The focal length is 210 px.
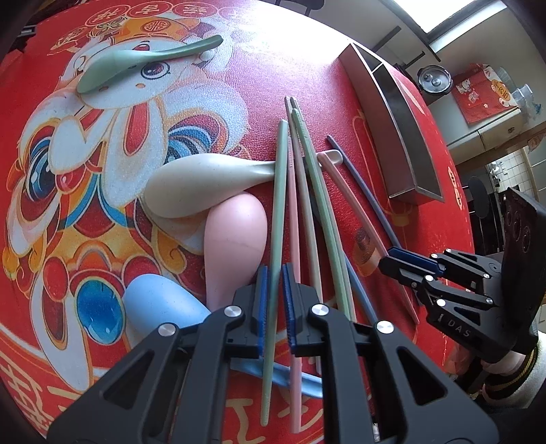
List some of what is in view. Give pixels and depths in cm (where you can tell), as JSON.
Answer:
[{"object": "green spoon", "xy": [117, 63]}, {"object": "red printed tablecloth", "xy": [307, 68], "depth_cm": 21.7}, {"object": "green chopstick", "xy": [278, 205], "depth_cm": 13.2}]

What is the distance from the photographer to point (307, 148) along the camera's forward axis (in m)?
0.153

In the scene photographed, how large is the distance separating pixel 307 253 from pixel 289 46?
27.6 cm

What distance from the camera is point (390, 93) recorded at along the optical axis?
0.898 feet

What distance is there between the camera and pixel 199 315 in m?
0.089

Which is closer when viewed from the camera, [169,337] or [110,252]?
[169,337]

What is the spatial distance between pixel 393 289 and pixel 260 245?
0.156 metres

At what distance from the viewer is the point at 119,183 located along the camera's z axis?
0.344 ft

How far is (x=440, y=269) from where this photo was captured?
13.7cm

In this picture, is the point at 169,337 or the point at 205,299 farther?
the point at 205,299

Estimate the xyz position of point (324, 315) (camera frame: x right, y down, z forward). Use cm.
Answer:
(2.0, 3.7, 7.4)

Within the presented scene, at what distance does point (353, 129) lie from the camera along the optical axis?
215mm

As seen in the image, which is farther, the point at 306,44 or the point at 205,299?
the point at 306,44

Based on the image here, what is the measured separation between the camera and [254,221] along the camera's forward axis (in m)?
0.121

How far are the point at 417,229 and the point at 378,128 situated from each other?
13.7 centimetres

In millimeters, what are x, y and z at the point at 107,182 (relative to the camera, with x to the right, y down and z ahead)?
(-104, -24, 101)

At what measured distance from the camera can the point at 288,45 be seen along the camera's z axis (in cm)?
22.0

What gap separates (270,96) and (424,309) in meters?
0.309
